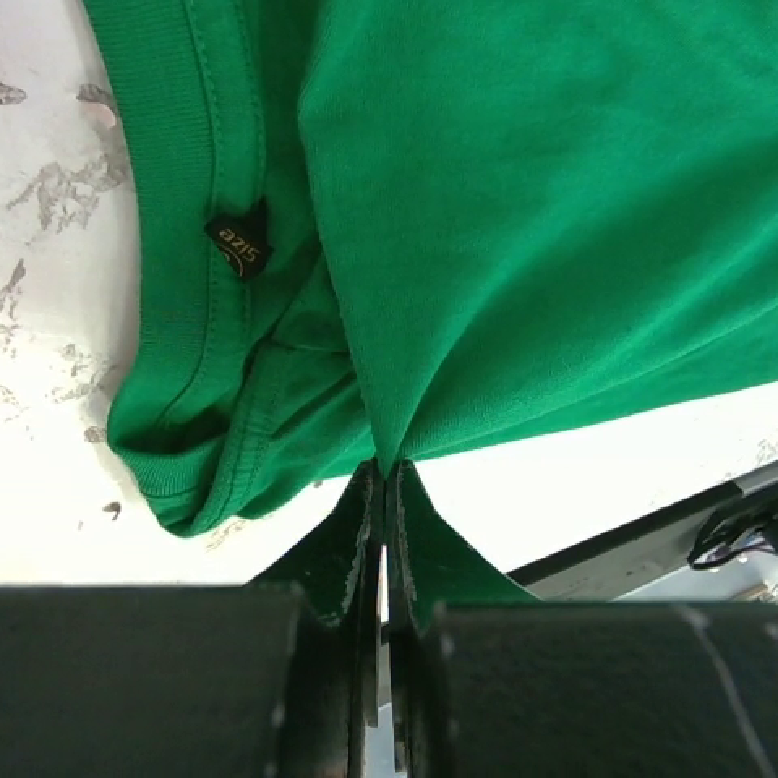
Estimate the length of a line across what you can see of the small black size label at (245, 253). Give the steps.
Physical size ≈ 1.5 cm
Endpoints: (235, 216), (253, 277)
Apparent size = √((253 − 235)² + (277 − 216)²) = 64 px
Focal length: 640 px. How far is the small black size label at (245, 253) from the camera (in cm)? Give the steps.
Distance from the camera = focal length × physical size ÷ apparent size = 640 × 1.5 ÷ 64 = 15.0 cm
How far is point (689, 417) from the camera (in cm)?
35.1
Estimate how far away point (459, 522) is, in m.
0.317
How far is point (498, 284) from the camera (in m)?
0.168
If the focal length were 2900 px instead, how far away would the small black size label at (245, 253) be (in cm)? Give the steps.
Distance from the camera = focal length × physical size ÷ apparent size = 2900 × 1.5 ÷ 64 = 68.0 cm
